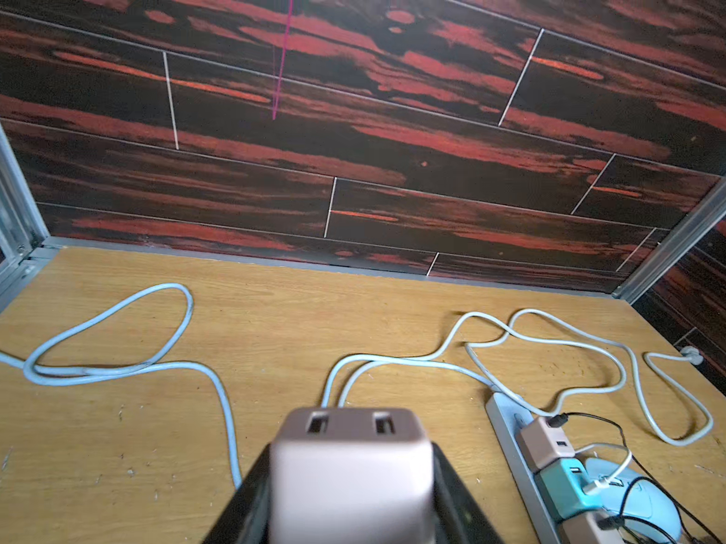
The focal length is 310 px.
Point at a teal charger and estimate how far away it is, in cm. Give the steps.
Location: (561, 480)
Edges: (544, 500), (589, 478)
Size in the image = √((589 − 544)² + (500 − 478)²) = 50 px
Real size ≈ 4.7 cm
Depth = focal length × real size / size in the image = 310 × 4.7 / 50 = 29.1 cm
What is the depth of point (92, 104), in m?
0.371
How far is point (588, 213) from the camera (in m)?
0.579
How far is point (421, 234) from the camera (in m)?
0.556
